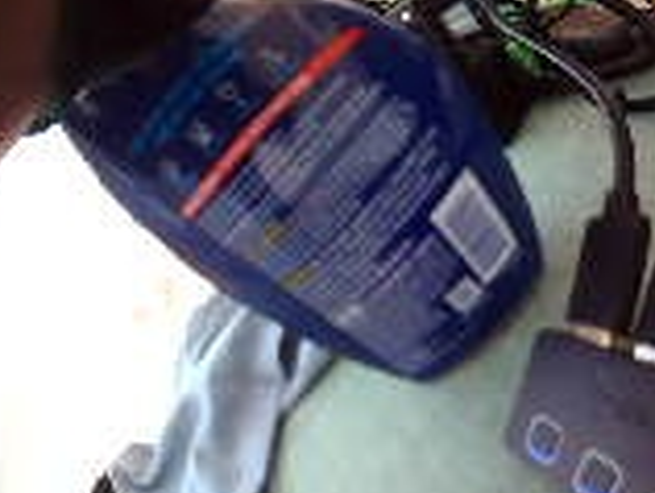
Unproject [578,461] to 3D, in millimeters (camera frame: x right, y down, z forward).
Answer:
(60, 49, 54)

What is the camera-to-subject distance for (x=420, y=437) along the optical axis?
120 mm

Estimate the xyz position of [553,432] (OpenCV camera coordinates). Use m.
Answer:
(0.058, 0.046, 0.064)

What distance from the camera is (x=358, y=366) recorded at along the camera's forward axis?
0.583ft

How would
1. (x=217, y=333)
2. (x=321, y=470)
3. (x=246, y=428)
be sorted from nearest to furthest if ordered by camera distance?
(x=321, y=470), (x=246, y=428), (x=217, y=333)

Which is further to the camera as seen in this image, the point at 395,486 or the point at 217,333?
the point at 217,333

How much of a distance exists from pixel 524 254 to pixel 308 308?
7.9 centimetres

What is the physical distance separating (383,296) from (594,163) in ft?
0.399

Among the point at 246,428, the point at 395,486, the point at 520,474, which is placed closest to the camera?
the point at 520,474

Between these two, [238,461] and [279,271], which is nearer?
[279,271]

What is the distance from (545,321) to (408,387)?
0.068 meters

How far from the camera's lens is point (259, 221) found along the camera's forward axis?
0.272 ft

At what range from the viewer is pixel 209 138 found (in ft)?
0.241

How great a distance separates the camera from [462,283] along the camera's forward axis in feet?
0.341

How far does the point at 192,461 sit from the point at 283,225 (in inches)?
8.73

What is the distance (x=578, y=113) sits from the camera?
147mm

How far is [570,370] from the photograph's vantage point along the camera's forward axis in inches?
2.60

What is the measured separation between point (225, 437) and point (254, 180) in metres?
0.208

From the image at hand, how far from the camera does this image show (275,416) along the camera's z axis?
0.669ft

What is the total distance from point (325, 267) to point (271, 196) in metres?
0.024

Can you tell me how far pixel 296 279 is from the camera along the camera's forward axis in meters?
0.092

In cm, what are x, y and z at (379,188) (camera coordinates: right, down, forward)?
(1.3, -1.5, 8.6)

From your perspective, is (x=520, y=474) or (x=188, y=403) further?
(x=188, y=403)
